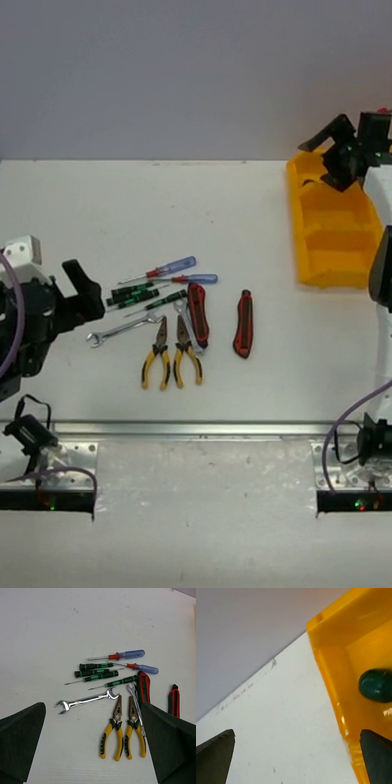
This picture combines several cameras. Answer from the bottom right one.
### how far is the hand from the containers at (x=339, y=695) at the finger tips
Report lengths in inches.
Approximately 3.5 in.

